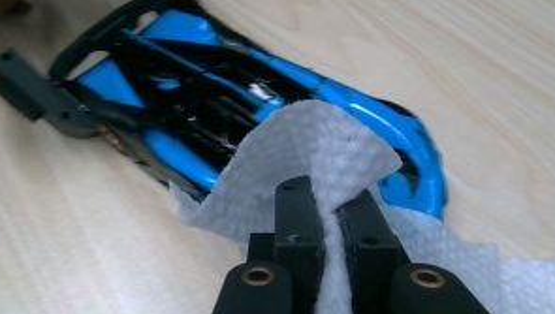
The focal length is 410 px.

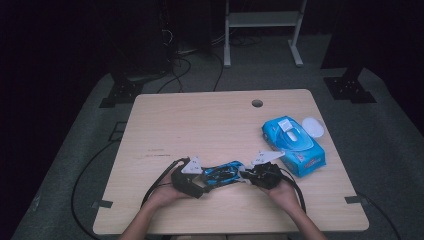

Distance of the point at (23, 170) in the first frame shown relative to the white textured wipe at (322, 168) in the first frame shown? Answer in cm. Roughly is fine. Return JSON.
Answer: {"estimate_cm": 14}
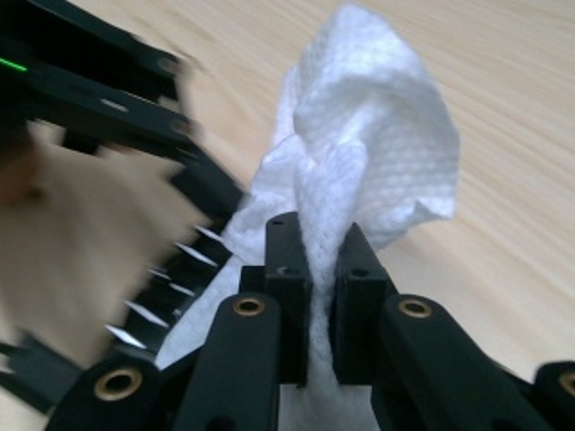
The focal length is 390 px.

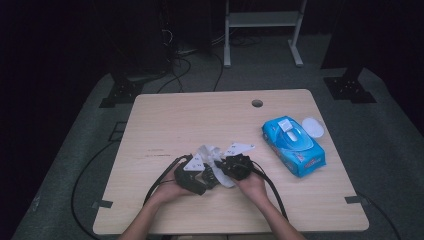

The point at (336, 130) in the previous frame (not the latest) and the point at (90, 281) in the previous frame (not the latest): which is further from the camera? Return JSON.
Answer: {"estimate": "point at (90, 281) in the previous frame (not the latest)"}
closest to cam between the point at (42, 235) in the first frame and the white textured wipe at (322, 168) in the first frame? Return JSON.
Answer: {"estimate": "white textured wipe at (322, 168) in the first frame"}
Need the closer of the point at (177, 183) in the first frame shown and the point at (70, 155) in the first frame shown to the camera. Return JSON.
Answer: {"estimate": "point at (177, 183) in the first frame shown"}
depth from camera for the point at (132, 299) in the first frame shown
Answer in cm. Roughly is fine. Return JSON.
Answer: {"estimate_cm": 13}
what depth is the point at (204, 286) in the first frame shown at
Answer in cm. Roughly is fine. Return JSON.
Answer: {"estimate_cm": 13}
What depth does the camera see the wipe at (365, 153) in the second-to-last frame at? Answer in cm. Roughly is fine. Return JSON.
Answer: {"estimate_cm": 9}
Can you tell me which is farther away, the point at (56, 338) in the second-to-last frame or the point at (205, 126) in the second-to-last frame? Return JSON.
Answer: {"estimate": "point at (205, 126) in the second-to-last frame"}
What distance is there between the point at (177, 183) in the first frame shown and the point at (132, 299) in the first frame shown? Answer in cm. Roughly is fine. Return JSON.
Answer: {"estimate_cm": 4}
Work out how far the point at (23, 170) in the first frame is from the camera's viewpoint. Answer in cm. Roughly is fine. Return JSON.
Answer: {"estimate_cm": 17}
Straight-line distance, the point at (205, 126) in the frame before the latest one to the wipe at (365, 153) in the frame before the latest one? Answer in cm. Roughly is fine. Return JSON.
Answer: {"estimate_cm": 15}
